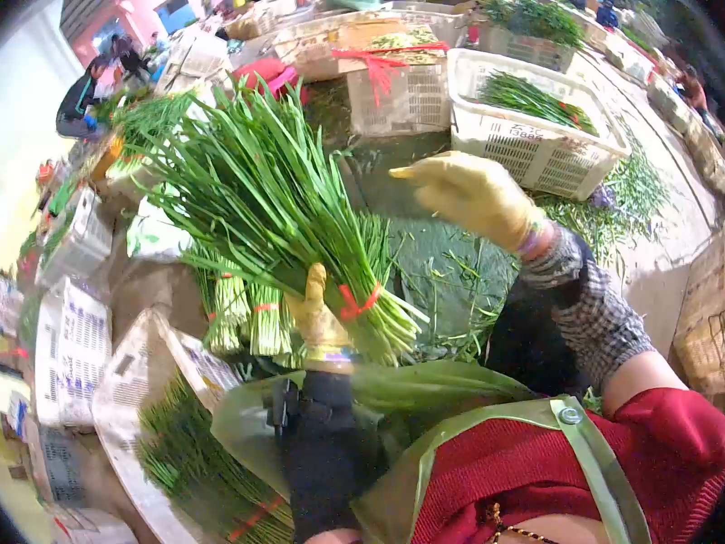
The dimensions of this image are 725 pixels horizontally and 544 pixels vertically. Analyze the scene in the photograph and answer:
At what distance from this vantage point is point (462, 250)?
85.5cm

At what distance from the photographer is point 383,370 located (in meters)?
0.536

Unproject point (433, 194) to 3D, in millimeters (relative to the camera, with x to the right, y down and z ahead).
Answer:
(70, -76, 261)

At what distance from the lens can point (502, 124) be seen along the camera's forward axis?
0.659 m

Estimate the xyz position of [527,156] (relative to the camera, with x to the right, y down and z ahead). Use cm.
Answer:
(54.2, -37.8, 74.2)

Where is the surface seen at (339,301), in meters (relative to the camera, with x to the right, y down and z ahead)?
(-0.032, 0.040, 0.376)

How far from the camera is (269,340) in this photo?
663mm

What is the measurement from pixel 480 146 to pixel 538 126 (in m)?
0.209

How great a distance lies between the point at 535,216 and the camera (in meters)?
0.237

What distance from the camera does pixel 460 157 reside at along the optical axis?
244 millimetres

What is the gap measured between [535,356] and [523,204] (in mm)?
573

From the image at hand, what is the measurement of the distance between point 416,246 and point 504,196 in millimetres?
657

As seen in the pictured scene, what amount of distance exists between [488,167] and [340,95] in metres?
1.356

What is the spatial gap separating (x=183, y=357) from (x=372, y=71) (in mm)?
961

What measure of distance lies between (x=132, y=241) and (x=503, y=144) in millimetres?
1354

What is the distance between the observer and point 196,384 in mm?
437

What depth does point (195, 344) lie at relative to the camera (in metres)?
0.613

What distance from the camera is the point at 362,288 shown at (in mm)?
380
